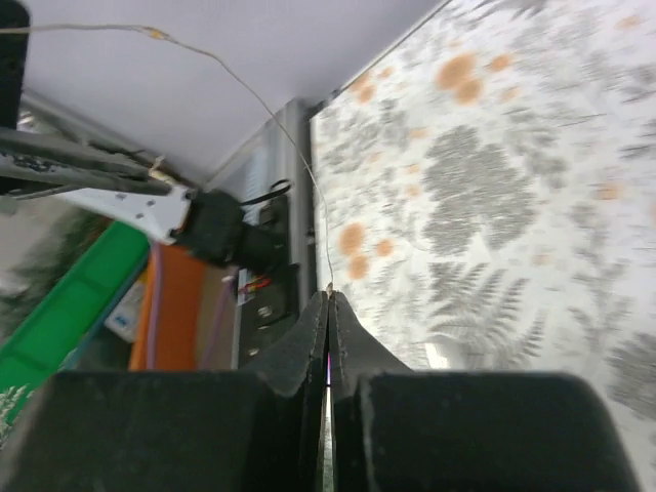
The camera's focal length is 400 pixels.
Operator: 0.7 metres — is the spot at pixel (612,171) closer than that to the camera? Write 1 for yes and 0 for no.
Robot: 1
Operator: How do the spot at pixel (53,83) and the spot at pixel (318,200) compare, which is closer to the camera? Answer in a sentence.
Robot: For the spot at pixel (53,83) versus the spot at pixel (318,200), closer to the camera is the spot at pixel (318,200).
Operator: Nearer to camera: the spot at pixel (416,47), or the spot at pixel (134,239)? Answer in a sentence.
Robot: Measured from the camera, the closer of the spot at pixel (416,47) and the spot at pixel (134,239) is the spot at pixel (416,47).
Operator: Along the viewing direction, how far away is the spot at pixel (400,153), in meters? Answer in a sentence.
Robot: The depth of the spot at pixel (400,153) is 0.464 metres.
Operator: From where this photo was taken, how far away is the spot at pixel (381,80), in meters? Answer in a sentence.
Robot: The spot at pixel (381,80) sits 0.540 metres from the camera.
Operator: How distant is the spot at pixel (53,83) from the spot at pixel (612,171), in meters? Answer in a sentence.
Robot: The vector from the spot at pixel (612,171) to the spot at pixel (53,83) has a length of 0.787 metres.
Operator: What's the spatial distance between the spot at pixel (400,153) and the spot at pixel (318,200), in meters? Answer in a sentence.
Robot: The direct distance between the spot at pixel (400,153) and the spot at pixel (318,200) works out to 0.136 metres.
